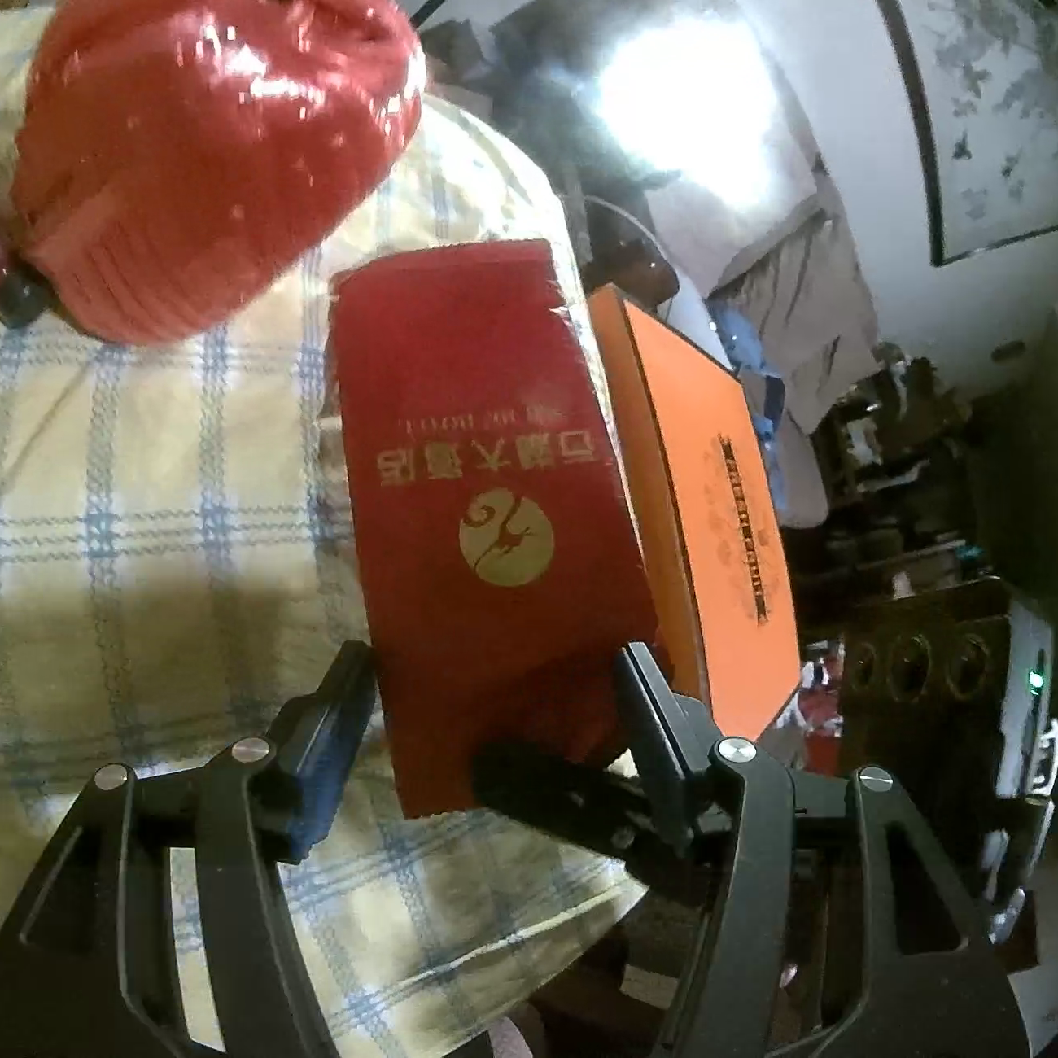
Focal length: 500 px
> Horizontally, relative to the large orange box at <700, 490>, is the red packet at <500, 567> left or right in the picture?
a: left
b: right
a
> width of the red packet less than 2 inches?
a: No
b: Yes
a
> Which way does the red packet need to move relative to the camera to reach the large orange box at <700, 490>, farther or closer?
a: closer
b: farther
b
